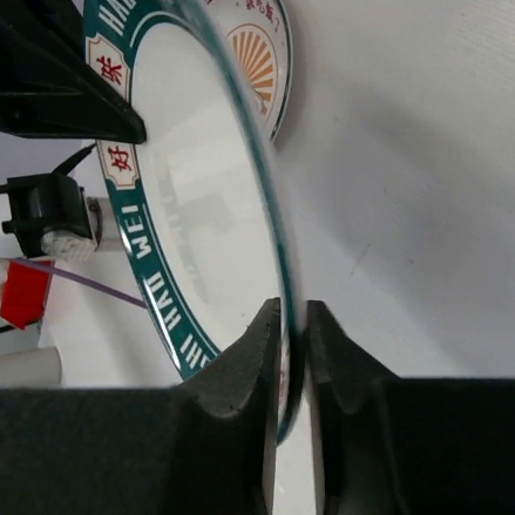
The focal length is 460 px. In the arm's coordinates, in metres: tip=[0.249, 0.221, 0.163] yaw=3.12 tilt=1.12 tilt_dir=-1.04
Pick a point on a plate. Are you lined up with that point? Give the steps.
Plate: at (194, 198)
Where the gripper would land if it went straight down: (513, 282)
Offset right in the image ≈ -0.087 m
Offset up in the image ≈ 0.045 m
Image right, in the arm's axes = (cos(yaw), sin(yaw)) = (cos(3.12), sin(3.12)) = (-1.000, 0.022)
Image up, in the arm's axes = (-sin(yaw), cos(yaw)) = (-0.022, -1.000)
Move = offset right · image right + offset up · image up = -0.087 · (-1.000, 0.022) + 0.045 · (-0.022, -1.000) = (0.086, -0.047) m
Target = tip + move = (0.249, 0.221) + (0.086, -0.047) = (0.335, 0.174) m
Length of the move = √(0.086² + (-0.047)²) = 0.098 m
Lined up (within 0.02 m)? 0.098 ≥ 0.02, so no
